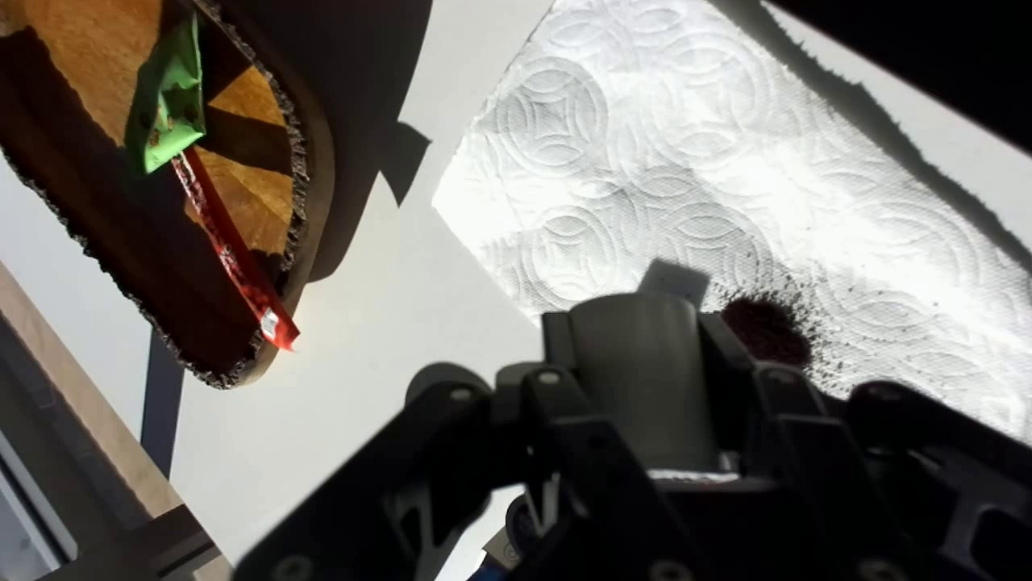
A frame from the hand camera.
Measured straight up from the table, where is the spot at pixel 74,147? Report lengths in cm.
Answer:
3 cm
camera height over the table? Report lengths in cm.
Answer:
28 cm
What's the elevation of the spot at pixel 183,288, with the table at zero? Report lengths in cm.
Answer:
3 cm
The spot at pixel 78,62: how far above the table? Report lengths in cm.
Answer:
2 cm
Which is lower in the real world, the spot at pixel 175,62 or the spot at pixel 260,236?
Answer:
The spot at pixel 260,236
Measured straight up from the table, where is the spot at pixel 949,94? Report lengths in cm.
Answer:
0 cm
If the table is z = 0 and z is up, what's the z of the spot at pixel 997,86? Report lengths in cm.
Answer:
0 cm
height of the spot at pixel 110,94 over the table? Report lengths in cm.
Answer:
2 cm
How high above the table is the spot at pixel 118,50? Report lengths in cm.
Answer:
2 cm
